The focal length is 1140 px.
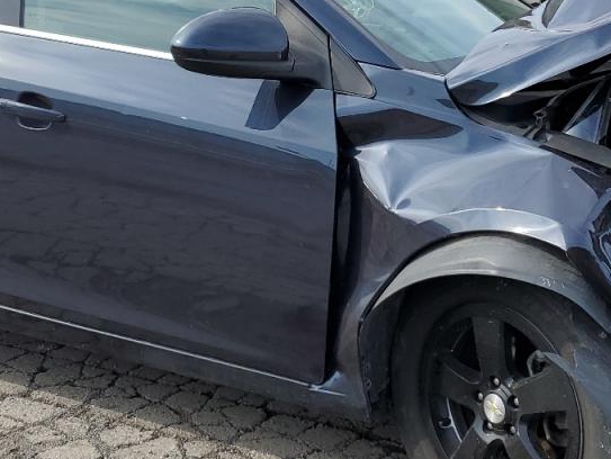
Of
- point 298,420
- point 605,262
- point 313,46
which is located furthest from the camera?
point 298,420

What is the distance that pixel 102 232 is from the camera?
309cm

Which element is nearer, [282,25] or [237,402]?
[282,25]

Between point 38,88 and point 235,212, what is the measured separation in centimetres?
71

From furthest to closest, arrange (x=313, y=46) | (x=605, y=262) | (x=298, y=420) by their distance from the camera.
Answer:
(x=298, y=420) > (x=313, y=46) > (x=605, y=262)

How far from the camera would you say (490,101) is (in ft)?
8.80

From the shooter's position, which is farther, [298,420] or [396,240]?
[298,420]

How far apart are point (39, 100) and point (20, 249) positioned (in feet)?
1.43

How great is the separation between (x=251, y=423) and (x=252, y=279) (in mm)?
680

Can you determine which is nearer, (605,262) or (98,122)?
(605,262)

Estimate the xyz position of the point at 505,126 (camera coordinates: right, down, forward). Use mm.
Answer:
(473, -244, 2690)

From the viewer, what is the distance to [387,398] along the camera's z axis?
2.97m

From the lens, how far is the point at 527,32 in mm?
2914

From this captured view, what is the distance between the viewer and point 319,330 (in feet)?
9.32

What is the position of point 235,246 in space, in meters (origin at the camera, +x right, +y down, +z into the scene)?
(-0.18, 0.04, 2.90)

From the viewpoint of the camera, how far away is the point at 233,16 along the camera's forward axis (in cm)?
275

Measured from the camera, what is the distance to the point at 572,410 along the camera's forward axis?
2523 millimetres

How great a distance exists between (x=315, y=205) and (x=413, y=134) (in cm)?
29

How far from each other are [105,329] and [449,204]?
1097mm

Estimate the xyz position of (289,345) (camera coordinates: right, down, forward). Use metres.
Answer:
(-0.04, 0.29, 2.89)

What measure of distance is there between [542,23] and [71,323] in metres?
1.55

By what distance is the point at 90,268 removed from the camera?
123 inches

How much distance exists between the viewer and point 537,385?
2.57m
